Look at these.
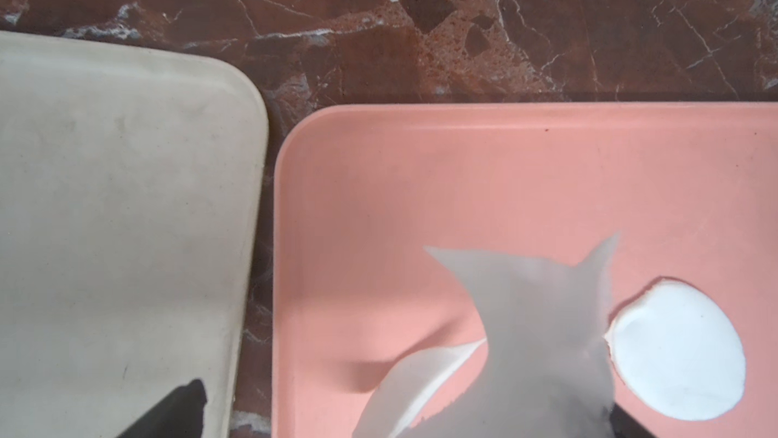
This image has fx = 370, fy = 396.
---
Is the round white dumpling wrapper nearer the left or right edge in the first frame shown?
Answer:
Right.
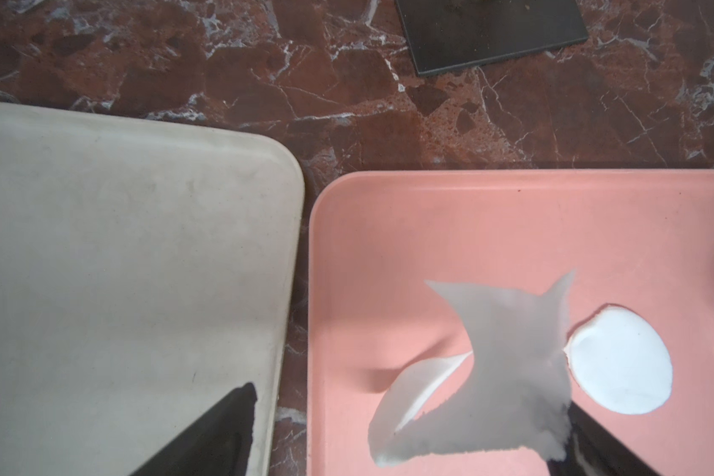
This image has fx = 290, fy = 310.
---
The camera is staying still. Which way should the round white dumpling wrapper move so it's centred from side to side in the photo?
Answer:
Left.
